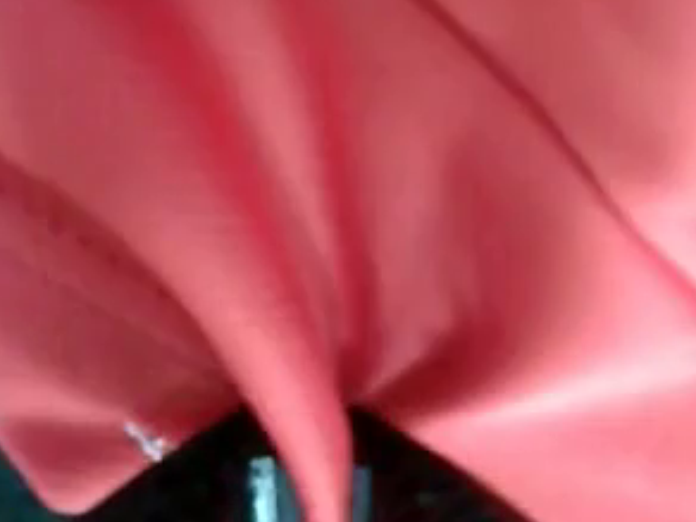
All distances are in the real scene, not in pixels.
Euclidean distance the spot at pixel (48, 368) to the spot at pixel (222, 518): 0.035 m
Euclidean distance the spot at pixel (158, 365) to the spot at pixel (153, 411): 0.006 m
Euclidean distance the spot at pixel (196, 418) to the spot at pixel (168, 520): 0.026 m
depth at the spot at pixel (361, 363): 0.133 m
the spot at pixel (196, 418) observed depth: 0.130 m
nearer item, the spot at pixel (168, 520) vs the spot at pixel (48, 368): the spot at pixel (168, 520)
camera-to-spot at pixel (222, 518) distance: 0.107 m
